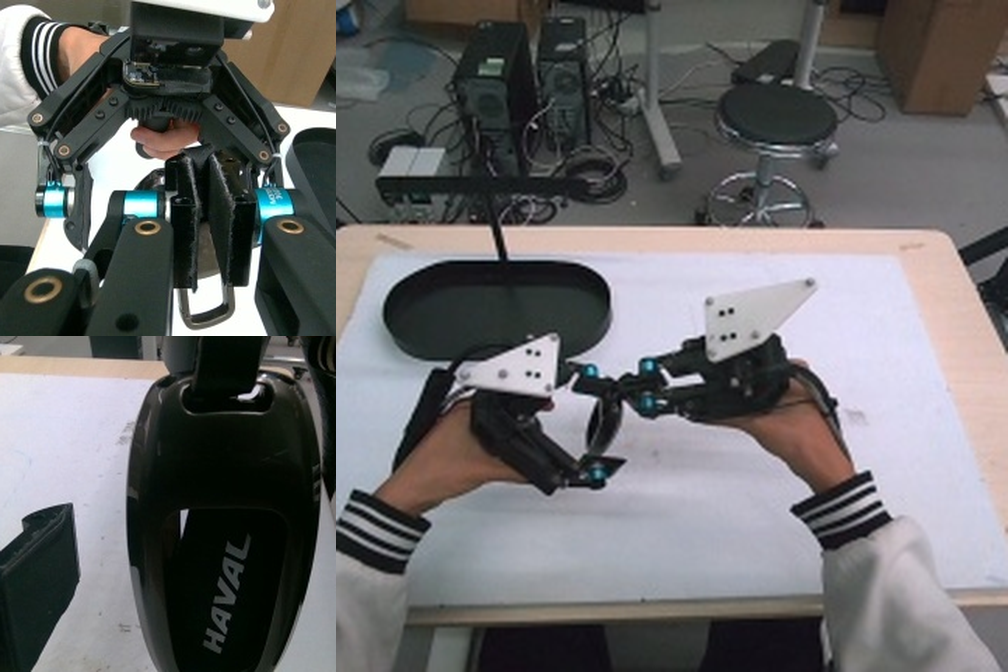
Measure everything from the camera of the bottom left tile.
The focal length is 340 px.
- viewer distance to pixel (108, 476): 34.5 centimetres
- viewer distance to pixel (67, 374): 53.1 centimetres
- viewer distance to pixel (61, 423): 41.8 centimetres
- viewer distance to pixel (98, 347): 194.9 centimetres
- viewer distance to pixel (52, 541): 8.4 centimetres
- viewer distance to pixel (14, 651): 6.7 centimetres
